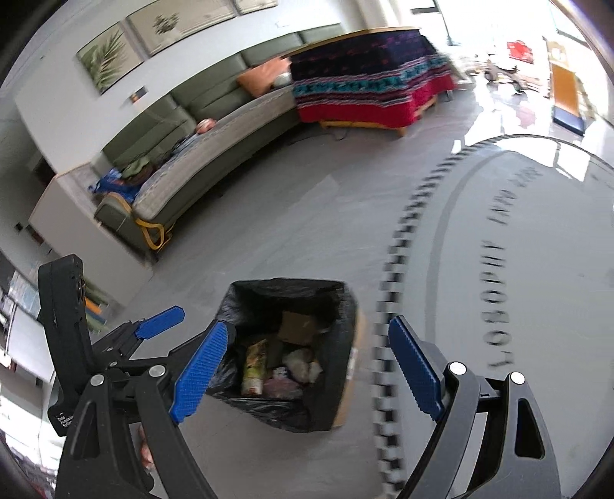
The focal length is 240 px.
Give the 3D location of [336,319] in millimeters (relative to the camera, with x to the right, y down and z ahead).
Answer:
(56, 120, 453)

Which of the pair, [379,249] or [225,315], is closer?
[225,315]

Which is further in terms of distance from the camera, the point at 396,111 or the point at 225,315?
the point at 396,111

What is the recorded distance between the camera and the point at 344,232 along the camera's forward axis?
3.033ft

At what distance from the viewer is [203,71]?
4.868 ft

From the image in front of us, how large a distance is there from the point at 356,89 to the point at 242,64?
137.4 cm

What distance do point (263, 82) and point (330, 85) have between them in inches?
31.51

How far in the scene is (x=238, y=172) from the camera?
1.720 m

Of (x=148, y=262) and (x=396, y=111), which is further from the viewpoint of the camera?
(x=148, y=262)

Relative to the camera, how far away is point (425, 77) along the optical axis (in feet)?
3.558

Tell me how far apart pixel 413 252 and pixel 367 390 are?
1.494ft

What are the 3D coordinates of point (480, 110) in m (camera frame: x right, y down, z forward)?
(1.315, -1.135, 1.167)

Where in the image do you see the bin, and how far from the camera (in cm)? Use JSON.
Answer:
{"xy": [341, 307], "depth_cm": 46.7}

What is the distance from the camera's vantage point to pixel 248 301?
0.645 metres

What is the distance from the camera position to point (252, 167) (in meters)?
1.670

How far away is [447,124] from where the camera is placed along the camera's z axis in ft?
3.816

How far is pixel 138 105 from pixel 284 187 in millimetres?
1689

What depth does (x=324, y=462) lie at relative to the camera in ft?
1.455

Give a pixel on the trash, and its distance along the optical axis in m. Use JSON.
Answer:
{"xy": [283, 361], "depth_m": 0.627}
